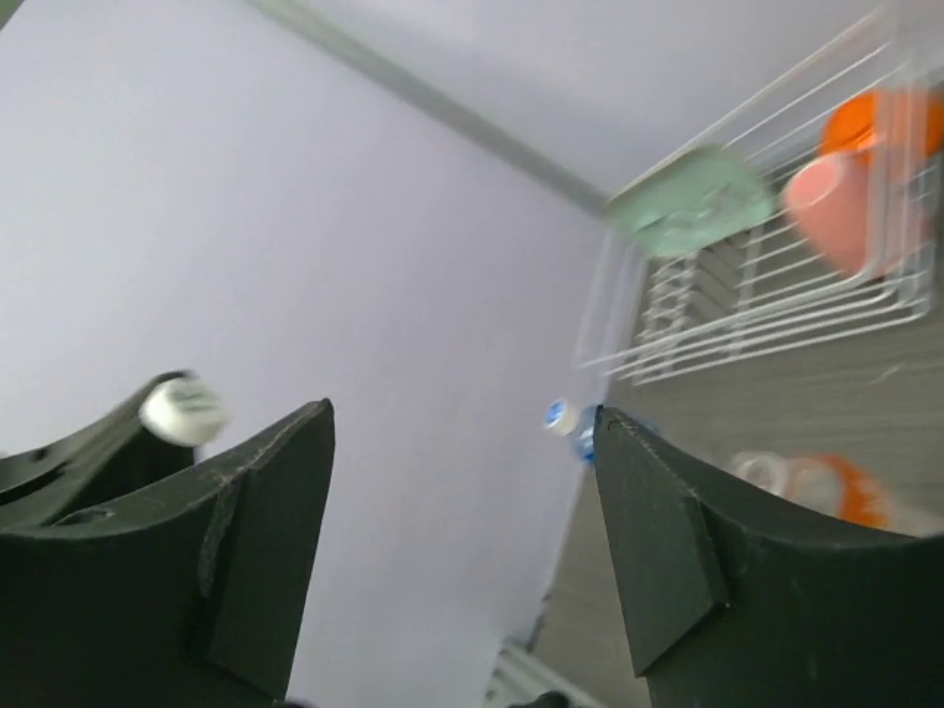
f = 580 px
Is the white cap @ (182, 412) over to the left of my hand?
Yes.
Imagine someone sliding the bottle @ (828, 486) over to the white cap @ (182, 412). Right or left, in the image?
Left.
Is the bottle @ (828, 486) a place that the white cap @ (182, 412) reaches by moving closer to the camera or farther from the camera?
Farther.
